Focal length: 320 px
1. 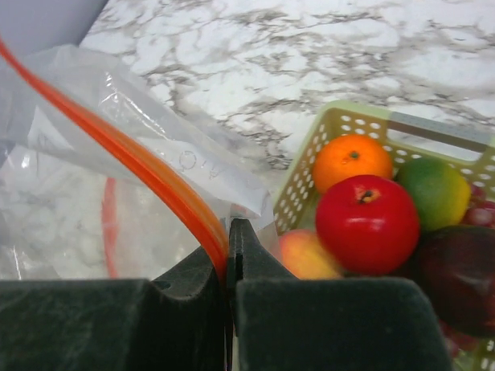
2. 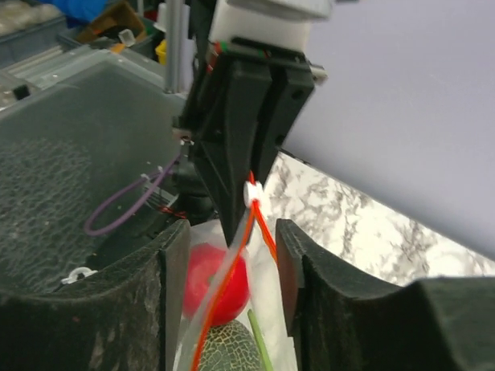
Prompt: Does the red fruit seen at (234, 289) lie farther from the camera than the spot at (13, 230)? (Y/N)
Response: N

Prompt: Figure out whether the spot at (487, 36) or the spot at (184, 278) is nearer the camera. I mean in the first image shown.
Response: The spot at (184, 278) is the nearer one.

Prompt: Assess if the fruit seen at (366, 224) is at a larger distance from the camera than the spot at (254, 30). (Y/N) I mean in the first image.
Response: N

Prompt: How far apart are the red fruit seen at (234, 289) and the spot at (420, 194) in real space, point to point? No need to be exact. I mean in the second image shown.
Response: It's about 531 mm.

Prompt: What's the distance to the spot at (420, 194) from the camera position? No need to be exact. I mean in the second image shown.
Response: The spot at (420, 194) sits about 665 mm away.

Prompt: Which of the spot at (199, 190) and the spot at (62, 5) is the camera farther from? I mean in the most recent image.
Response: The spot at (62, 5), by depth.

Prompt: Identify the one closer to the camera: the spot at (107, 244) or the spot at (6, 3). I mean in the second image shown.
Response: The spot at (107, 244) is closer to the camera.

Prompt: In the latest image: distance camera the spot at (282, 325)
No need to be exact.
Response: It's 474 mm away.

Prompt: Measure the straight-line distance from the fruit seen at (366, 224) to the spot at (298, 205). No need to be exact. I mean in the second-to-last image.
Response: That's roughly 115 mm.

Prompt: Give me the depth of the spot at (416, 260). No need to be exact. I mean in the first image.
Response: Looks like 229 mm.

